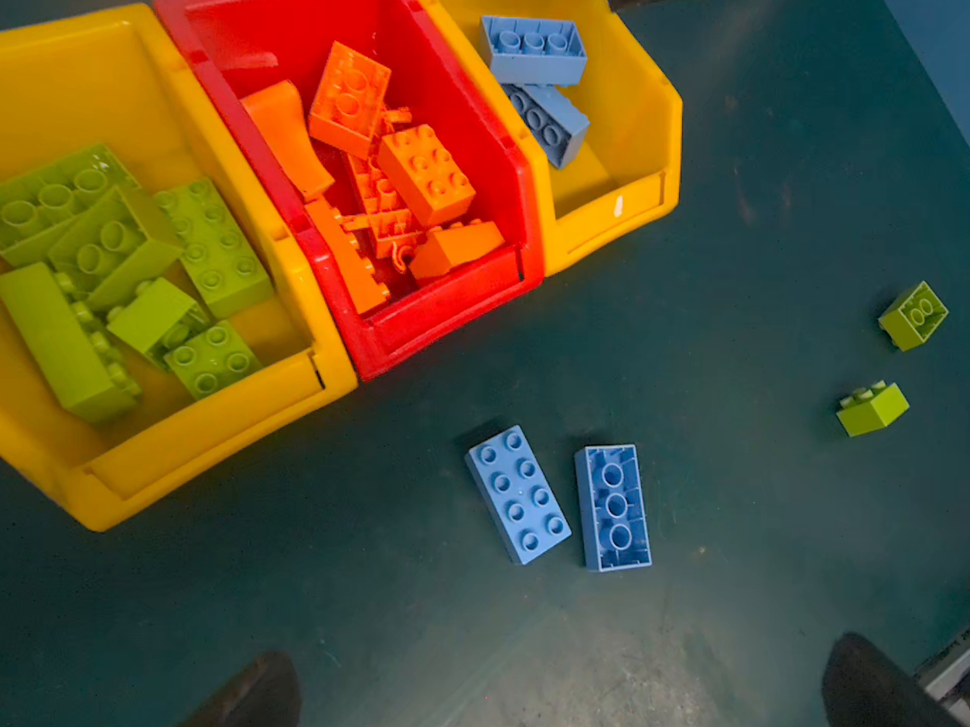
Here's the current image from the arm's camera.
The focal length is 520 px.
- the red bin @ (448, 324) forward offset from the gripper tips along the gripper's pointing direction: 0.19m
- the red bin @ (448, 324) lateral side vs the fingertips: left
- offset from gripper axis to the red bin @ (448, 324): left 0.05m, then down 0.02m
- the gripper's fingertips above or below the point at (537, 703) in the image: above
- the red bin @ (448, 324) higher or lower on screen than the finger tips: higher
